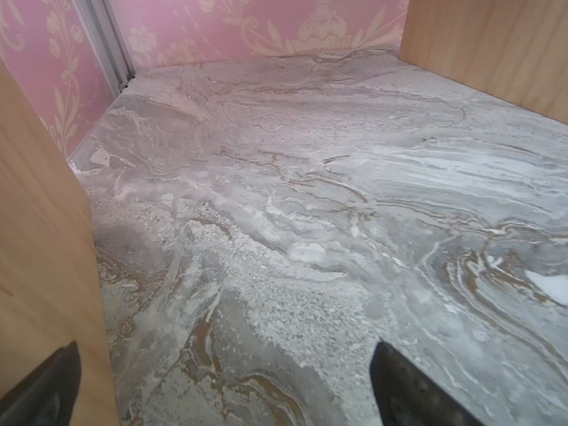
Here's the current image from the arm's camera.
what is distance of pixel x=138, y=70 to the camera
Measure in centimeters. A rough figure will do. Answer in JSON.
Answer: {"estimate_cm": 46}
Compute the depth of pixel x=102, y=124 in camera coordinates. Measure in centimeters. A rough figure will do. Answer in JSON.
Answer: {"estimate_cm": 33}
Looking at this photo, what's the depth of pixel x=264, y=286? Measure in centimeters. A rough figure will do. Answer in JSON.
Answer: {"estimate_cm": 20}
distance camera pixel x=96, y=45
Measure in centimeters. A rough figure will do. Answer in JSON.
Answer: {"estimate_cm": 40}
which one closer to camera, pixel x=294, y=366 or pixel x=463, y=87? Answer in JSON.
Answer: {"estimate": "pixel x=294, y=366"}
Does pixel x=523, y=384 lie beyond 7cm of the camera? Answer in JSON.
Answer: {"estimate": true}
